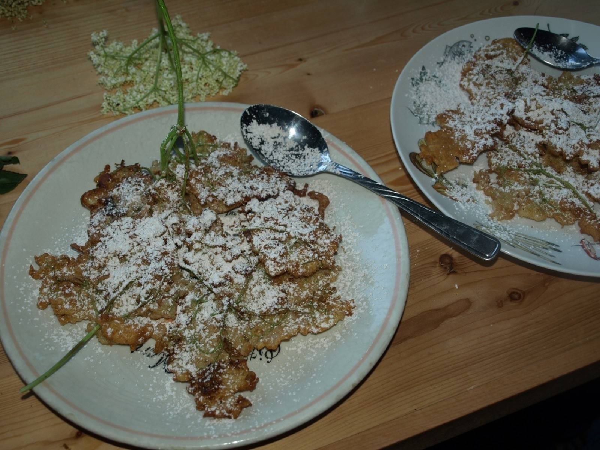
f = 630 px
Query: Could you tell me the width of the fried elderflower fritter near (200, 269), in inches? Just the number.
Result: 7.4
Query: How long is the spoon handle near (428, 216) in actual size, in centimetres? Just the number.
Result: 12.1
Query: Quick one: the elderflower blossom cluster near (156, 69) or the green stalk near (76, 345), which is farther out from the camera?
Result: elderflower blossom cluster
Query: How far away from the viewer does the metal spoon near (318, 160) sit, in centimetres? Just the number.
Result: 42.7
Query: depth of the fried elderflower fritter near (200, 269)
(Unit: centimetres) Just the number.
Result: 38.0
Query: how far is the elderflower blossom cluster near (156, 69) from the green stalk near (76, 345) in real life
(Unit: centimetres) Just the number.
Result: 22.2
